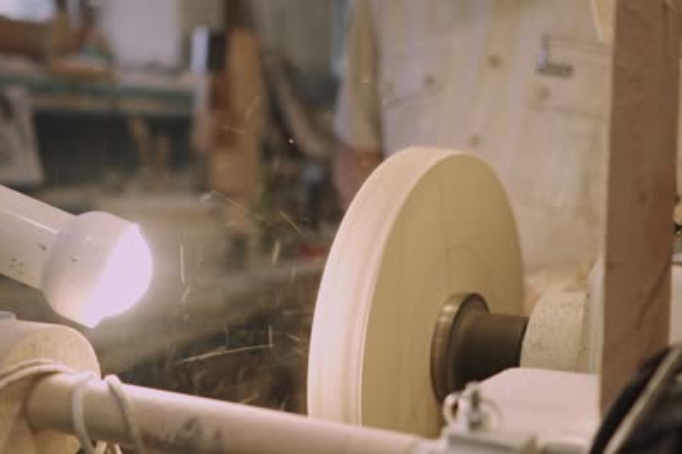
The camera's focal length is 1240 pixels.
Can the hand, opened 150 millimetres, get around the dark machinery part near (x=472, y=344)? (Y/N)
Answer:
Y
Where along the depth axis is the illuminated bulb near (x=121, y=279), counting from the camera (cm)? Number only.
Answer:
95.7
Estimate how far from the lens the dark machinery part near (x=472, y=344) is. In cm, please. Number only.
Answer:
105.7
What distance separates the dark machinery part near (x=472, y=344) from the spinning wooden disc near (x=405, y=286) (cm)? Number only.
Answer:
7.9
